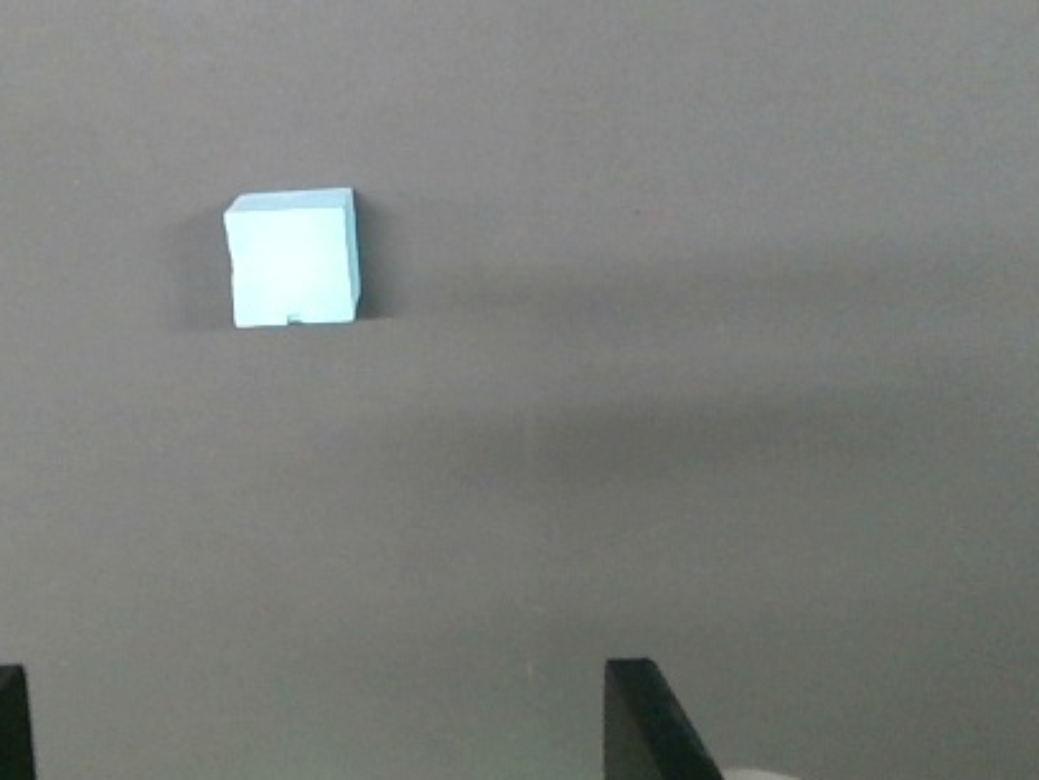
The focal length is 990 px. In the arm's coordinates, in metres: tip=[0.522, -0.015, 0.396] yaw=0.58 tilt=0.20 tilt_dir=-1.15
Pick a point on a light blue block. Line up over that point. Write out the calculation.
Light blue block: pixel (293, 260)
Going straight down, the gripper lands at: (387, 265)
Error right in the picture ≈ -0.044 m
Error up in the picture ≈ 0.015 m
Picture right, in the arm's axes = (cos(yaw), sin(yaw)) = (cos(0.58), sin(0.58)) = (0.836, 0.548)
Picture up, in the arm's axes = (-sin(yaw), cos(yaw)) = (-0.548, 0.836)
Move = error right × picture right + error up × picture up = -0.044 × (0.836, 0.548) + 0.015 × (-0.548, 0.836) = (-0.045, -0.012) m
Goal = tip + move = (0.522, -0.015) + (-0.045, -0.012) = (0.477, -0.027) m
Length of the move = √((-0.045)² + (-0.012)²) = 0.047 m
Lined up before moving (within 0.02 m)? 0.047 ≥ 0.02, so no
